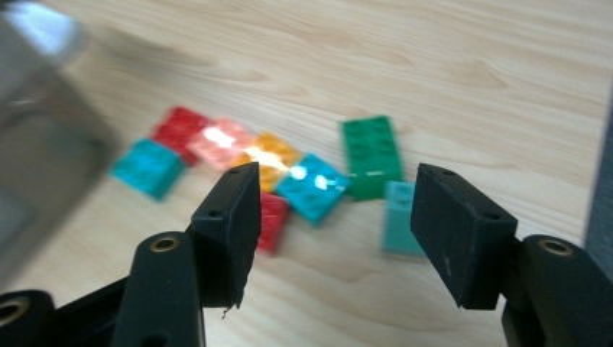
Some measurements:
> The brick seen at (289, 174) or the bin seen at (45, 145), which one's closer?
The brick is nearer.
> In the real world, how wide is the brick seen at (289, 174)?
Somewhere near 3.4 centimeters.
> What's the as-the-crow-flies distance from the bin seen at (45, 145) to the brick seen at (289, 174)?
About 20.0 centimeters.
